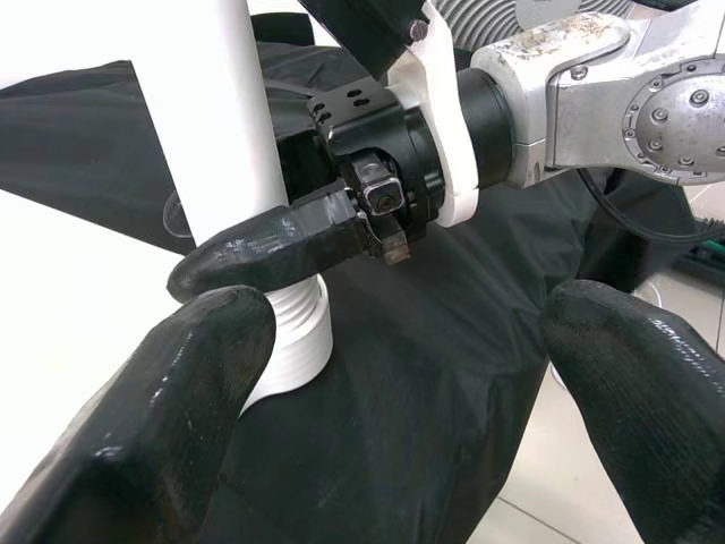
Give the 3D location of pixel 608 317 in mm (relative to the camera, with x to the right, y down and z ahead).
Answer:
(42, 8, 80)

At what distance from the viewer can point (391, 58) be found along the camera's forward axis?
0.442ft

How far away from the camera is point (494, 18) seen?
47.2cm

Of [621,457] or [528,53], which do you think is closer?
[621,457]

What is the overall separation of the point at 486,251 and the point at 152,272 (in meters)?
0.184

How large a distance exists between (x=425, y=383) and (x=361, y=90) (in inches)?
4.74

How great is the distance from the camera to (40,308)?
0.219 metres

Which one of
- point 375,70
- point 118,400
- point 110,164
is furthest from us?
point 110,164

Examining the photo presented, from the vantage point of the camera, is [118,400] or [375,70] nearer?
[118,400]

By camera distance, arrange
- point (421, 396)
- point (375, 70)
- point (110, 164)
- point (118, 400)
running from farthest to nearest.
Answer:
point (110, 164), point (421, 396), point (375, 70), point (118, 400)

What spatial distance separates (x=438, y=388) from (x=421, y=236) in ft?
0.222

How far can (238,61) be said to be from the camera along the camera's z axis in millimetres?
140

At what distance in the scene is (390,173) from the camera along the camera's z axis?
14.9 centimetres

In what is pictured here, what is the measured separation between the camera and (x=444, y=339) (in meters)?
0.220

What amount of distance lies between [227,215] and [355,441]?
0.097m

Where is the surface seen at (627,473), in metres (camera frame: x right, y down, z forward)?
(0.042, 0.032, 0.073)

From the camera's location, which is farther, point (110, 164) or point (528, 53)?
point (110, 164)

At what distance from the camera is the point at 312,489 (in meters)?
0.165

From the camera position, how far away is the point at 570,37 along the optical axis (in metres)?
0.164

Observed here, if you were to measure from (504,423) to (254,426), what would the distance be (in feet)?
0.343

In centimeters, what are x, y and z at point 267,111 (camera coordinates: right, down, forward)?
(-3.3, -5.3, 15.5)

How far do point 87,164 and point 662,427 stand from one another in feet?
1.300

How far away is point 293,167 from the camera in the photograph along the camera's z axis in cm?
18.0
